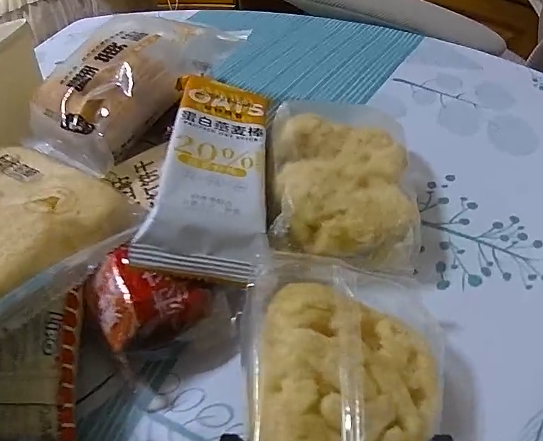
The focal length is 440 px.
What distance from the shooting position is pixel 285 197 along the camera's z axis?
17.5 cm

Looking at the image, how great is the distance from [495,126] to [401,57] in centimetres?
9.9

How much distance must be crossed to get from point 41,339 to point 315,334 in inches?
4.04

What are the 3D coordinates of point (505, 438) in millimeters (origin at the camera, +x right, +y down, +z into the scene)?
(83, 75, 124)

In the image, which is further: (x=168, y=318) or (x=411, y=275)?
(x=411, y=275)

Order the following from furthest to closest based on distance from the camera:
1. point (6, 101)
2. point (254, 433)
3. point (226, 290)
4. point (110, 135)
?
1. point (6, 101)
2. point (110, 135)
3. point (226, 290)
4. point (254, 433)

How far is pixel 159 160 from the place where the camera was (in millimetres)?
226

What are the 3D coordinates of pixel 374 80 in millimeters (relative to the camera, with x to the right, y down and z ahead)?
(66, -99, 286)

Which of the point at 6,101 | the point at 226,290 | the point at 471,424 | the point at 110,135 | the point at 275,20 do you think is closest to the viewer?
the point at 471,424

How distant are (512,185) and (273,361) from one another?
0.169 metres

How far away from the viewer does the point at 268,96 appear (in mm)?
281

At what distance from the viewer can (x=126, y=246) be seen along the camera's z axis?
0.530 ft

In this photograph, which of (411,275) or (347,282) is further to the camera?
(411,275)

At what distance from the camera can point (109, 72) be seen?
22.2cm

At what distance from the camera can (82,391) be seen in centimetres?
15.8

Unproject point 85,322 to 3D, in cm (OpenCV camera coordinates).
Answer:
(-7.9, 3.8, 16.8)

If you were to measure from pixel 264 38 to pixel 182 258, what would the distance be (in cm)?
25.9

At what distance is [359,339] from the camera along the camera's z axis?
0.389 feet

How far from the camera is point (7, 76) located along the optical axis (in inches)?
9.70

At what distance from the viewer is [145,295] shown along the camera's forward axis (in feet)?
0.483

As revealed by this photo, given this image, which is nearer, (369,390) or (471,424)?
(369,390)

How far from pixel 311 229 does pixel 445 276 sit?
0.199ft

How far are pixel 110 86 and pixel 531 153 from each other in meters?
0.238
